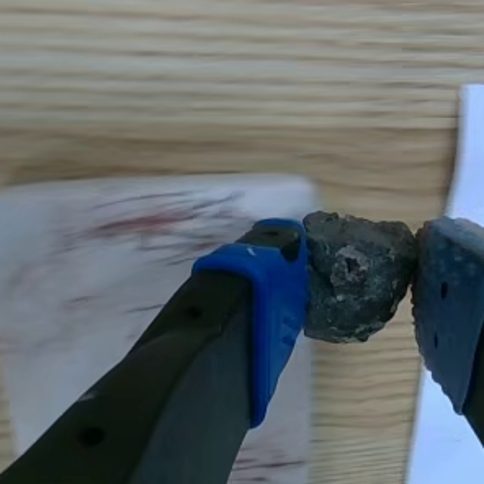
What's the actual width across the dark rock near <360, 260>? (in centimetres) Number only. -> 2.2
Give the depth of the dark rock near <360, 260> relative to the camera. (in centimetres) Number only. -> 13.9
